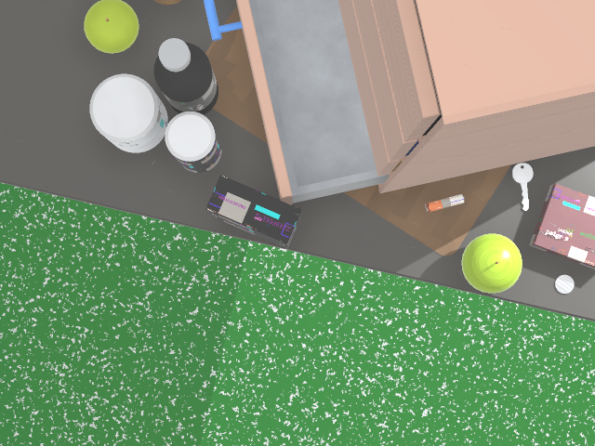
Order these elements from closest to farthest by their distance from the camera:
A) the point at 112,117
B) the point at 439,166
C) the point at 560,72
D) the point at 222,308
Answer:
the point at 560,72 < the point at 439,166 < the point at 112,117 < the point at 222,308

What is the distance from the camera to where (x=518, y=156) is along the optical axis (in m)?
1.310

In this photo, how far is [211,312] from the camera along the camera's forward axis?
2333mm

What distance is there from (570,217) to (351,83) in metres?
0.292

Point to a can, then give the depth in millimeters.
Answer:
(128, 113), 1312 millimeters

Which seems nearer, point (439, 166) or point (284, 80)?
point (439, 166)

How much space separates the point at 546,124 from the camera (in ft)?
3.258

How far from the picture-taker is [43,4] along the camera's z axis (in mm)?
1429

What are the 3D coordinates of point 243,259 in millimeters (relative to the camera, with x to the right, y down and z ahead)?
(-104, 70, 2339)

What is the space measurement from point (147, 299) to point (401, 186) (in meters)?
1.058

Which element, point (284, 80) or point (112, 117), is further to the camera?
point (284, 80)

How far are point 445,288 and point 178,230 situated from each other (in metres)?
0.520

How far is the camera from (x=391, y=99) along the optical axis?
39.13 inches

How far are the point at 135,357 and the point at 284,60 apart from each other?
3.455 ft

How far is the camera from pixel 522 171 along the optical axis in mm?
1419

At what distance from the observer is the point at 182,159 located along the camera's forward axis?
128.9cm

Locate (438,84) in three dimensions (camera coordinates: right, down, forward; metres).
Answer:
(0.095, -0.094, 0.828)

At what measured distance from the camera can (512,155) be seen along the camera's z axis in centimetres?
127.7

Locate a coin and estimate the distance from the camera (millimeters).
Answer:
(564, 283), 1413 millimeters
